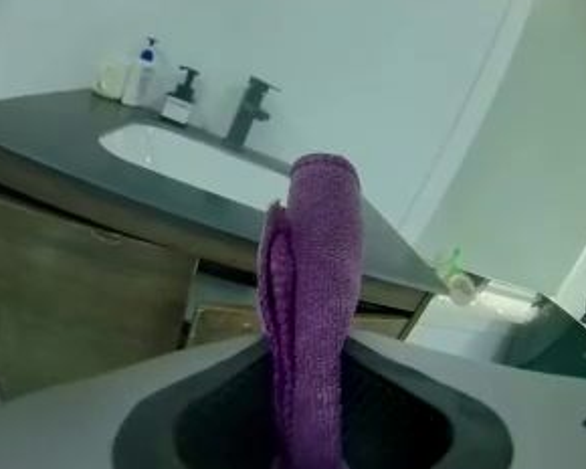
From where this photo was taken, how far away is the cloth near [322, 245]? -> 9.7 cm.
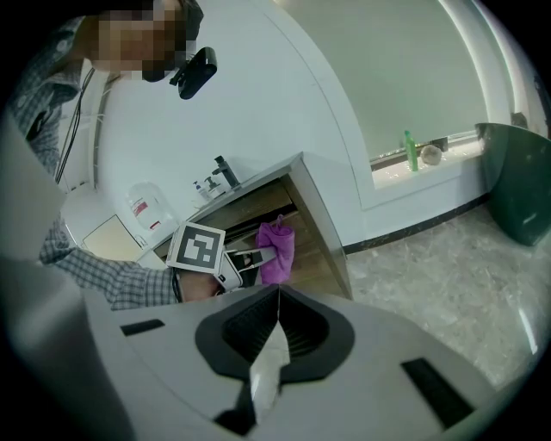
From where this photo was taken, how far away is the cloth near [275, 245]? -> 26.4 cm.
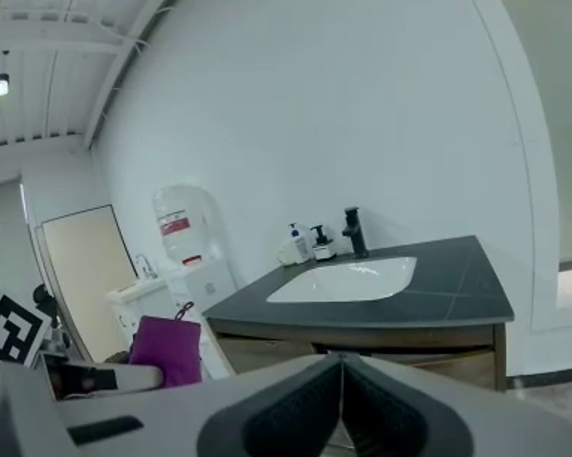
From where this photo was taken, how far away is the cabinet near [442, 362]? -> 29.3 cm.
